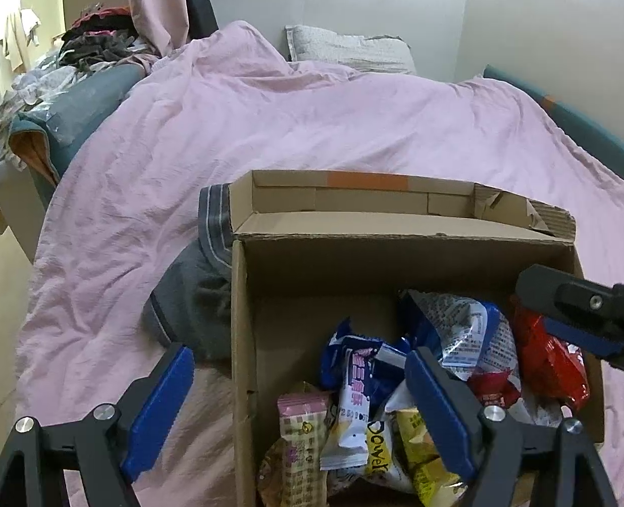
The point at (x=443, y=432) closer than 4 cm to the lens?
no
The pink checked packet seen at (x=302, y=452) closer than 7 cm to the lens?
no
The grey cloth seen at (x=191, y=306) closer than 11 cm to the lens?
no
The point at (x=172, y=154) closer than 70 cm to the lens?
yes
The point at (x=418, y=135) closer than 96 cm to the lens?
yes
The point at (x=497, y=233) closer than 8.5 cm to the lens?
no
